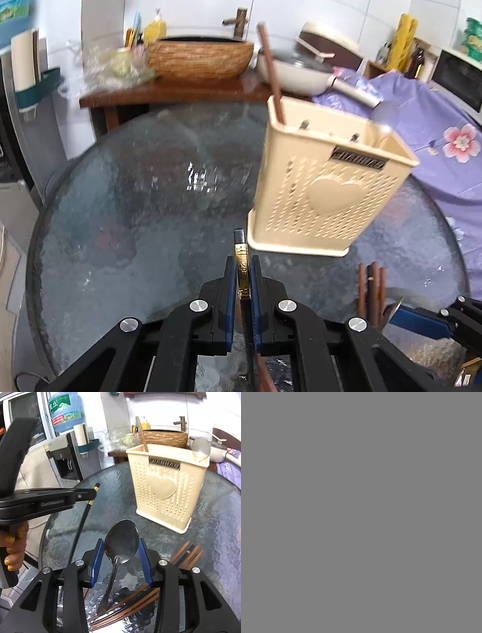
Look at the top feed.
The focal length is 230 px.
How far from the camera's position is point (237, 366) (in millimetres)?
166

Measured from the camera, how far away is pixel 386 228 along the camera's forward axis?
31.6 cm

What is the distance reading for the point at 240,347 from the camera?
18.0 cm

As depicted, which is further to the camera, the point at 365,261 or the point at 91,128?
the point at 91,128

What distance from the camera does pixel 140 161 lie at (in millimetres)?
354

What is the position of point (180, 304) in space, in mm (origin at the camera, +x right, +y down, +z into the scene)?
(-62, 108, 204)

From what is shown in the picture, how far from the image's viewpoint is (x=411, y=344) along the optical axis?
177 mm

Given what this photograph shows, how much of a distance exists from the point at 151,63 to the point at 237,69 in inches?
11.77

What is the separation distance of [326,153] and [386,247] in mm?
230

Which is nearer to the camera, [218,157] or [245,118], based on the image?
[218,157]

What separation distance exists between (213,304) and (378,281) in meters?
0.251

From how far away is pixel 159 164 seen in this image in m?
0.354

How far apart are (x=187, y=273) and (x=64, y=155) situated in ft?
2.905

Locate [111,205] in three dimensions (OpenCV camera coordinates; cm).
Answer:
(-18.2, 1.2, 28.0)

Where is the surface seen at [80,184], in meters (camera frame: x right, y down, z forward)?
(-0.257, -0.020, 0.297)

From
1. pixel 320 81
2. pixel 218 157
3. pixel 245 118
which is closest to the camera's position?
pixel 218 157

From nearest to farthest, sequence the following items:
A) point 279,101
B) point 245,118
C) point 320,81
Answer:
point 279,101, point 245,118, point 320,81

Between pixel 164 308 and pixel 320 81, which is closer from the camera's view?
pixel 164 308

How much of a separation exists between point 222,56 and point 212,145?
376mm

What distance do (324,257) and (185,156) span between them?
27.2cm

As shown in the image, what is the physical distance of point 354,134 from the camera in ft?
0.714

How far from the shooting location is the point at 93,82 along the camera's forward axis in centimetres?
56.0

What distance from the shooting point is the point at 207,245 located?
26.0 cm
